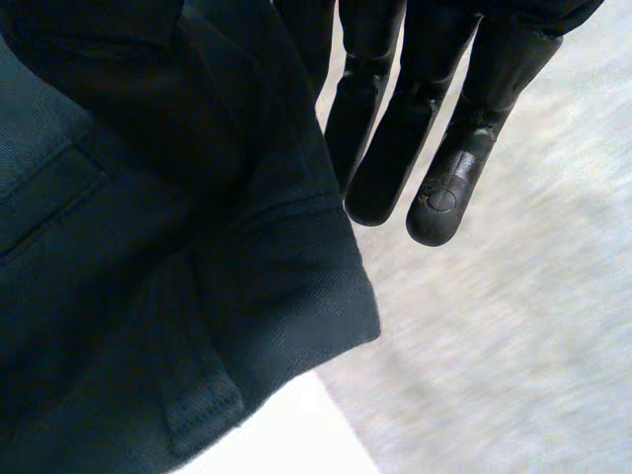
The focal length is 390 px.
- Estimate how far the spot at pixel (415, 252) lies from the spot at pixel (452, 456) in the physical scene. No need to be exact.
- 36 centimeters.
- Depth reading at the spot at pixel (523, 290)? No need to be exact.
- 62 centimeters.
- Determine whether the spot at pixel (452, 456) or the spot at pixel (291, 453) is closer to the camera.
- The spot at pixel (291, 453).
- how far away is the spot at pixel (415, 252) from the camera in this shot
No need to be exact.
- 69 centimeters.
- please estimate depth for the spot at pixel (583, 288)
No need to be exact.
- 59 centimeters.
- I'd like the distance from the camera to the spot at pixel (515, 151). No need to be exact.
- 63 centimeters.
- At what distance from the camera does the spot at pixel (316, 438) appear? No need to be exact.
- 64 centimeters.
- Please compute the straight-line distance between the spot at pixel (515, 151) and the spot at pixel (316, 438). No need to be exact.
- 57 centimeters.
